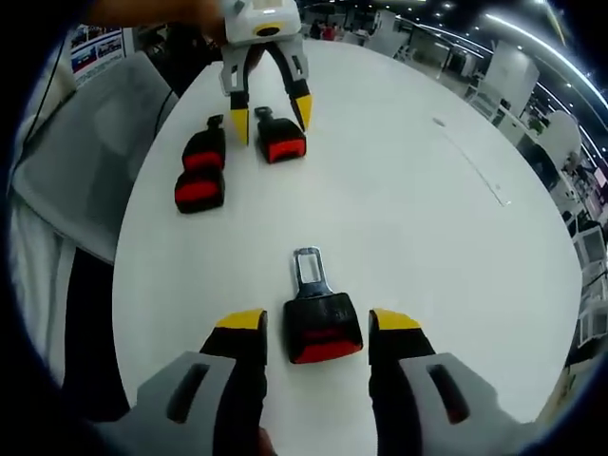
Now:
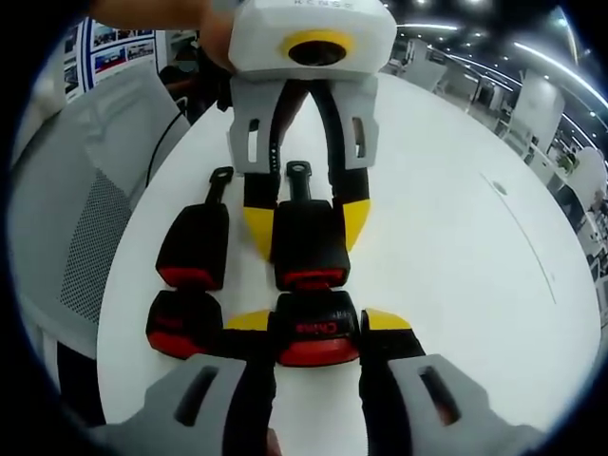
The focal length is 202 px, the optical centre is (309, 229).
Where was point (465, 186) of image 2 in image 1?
[403, 119]
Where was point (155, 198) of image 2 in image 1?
[160, 144]
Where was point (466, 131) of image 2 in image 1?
[417, 85]
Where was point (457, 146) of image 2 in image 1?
[402, 95]
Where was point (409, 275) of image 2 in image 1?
[347, 162]
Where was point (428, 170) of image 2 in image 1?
[369, 108]
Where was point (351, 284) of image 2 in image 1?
[304, 165]
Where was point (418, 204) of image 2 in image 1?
[356, 127]
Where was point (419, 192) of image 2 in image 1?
[358, 121]
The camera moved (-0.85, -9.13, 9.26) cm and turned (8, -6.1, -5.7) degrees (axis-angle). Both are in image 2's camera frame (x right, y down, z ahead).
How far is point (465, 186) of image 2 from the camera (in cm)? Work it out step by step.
In image 1: (403, 119)
Lens distortion: too large to triangulate
Depth ≈ 26.7 cm
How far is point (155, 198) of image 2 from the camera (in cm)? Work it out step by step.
In image 1: (160, 144)
Lens distortion: too large to triangulate
Depth ≈ 21.4 cm
